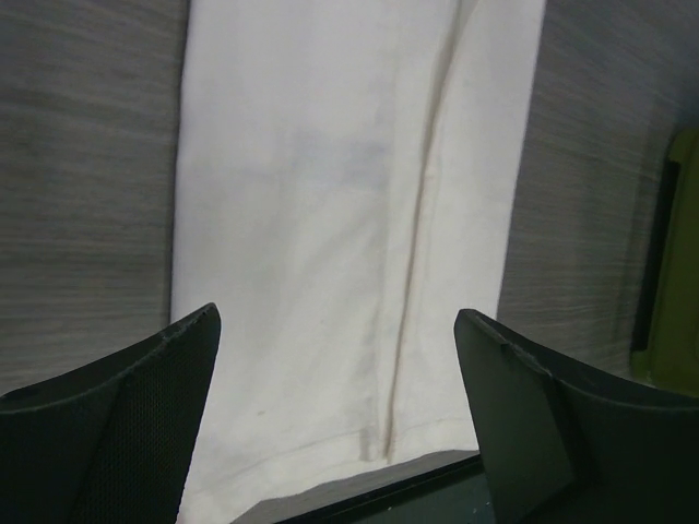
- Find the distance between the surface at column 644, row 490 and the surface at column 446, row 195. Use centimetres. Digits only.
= 26.0
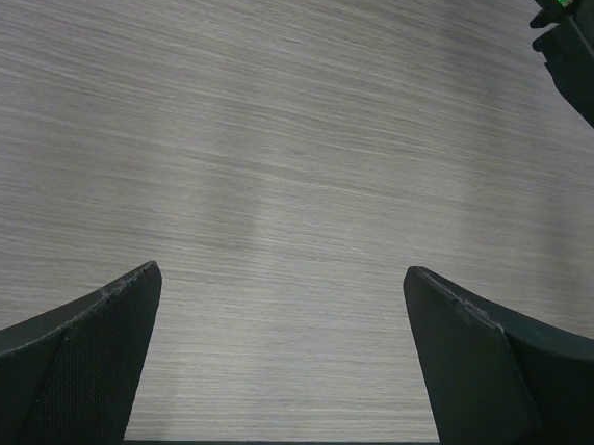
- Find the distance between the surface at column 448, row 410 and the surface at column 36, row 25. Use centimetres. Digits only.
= 33.9
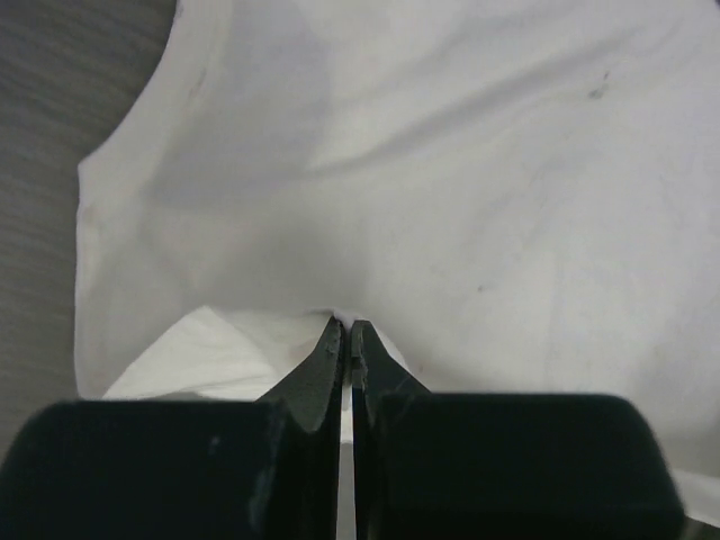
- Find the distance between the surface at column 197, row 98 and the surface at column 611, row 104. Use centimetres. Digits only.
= 28.4
